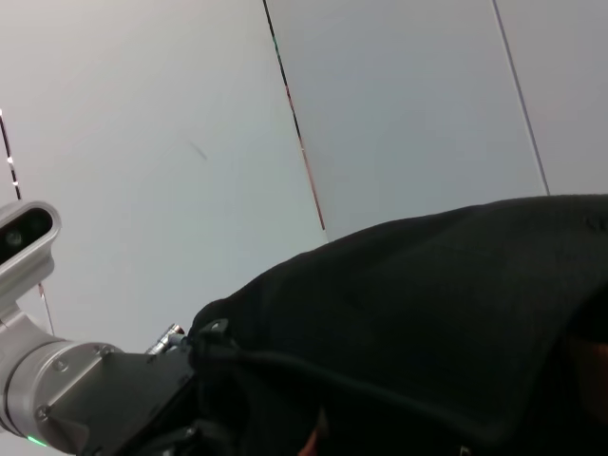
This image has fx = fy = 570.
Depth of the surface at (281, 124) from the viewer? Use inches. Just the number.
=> 33.4
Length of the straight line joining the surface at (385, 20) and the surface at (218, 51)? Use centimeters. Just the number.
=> 26.9
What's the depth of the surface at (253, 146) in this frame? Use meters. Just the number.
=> 0.825
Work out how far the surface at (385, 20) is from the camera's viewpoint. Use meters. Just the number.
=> 0.658
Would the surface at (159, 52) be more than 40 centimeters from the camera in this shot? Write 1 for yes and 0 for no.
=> 1
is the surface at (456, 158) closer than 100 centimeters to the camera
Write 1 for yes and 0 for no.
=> 1
